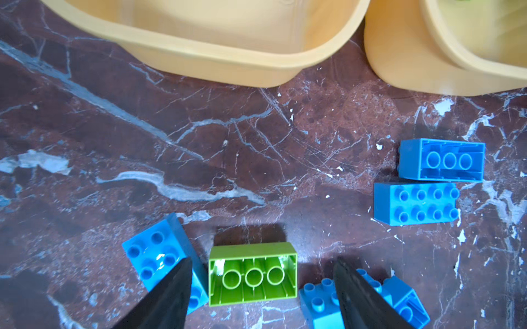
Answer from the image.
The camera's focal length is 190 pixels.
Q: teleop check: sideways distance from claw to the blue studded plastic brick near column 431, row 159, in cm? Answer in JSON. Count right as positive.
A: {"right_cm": 14.5}
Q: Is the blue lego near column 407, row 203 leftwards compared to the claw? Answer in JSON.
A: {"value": false}
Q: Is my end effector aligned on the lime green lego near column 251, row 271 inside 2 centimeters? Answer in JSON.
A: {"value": false}
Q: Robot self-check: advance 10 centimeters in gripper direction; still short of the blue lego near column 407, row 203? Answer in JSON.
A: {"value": false}
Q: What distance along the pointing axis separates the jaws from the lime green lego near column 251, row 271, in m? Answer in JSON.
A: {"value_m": 0.028}
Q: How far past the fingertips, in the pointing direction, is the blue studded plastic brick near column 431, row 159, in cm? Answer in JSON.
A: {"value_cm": 7.9}
